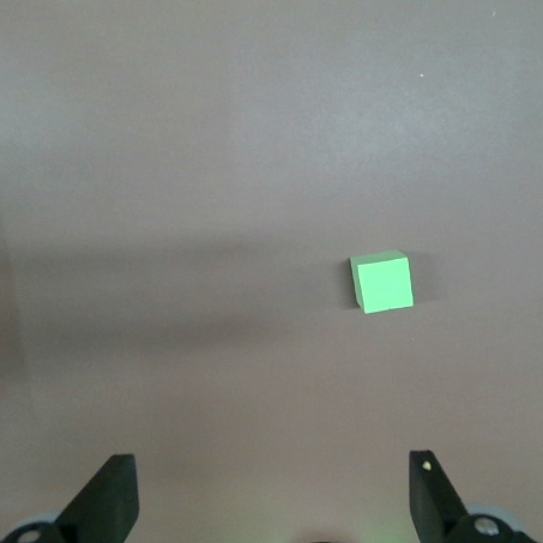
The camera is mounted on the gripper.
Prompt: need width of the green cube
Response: About 6.4 cm.

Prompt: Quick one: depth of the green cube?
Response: About 53.9 cm.

